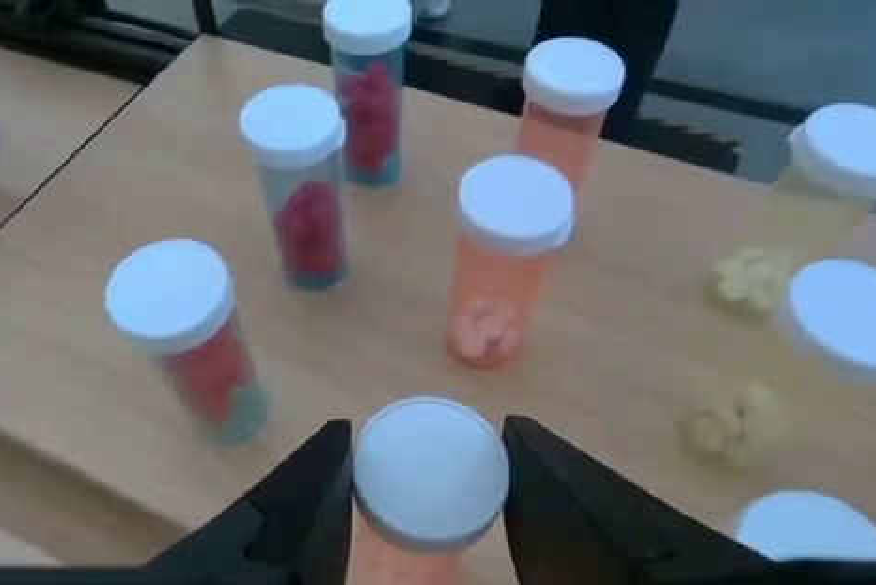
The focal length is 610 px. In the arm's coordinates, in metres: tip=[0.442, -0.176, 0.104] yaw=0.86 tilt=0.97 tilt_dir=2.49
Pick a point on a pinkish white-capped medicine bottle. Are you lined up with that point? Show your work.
Pinkish white-capped medicine bottle: pixel (418, 548)
Going straight down, the gripper lands at: (425, 445)
Offset right in the picture: about -0.002 m
Offset up in the picture: about -0.020 m
Picture right, in the arm's axes = (cos(yaw), sin(yaw)) = (cos(0.86), sin(0.86)) = (0.652, 0.758)
Picture up, in the arm's axes = (-sin(yaw), cos(yaw)) = (-0.758, 0.652)
Move = offset right * picture right + offset up * picture up = -0.002 * (0.652, 0.758) + (-0.020) * (-0.758, 0.652) = (0.014, -0.015) m
Target = tip + move = (0.442, -0.176) + (0.014, -0.015) = (0.456, -0.191) m
Distance to move = sqrt(0.014^2 + (-0.015)^2) = 0.021 m
Lined up (within 0.02 m)? 0.021 >= 0.02, so no
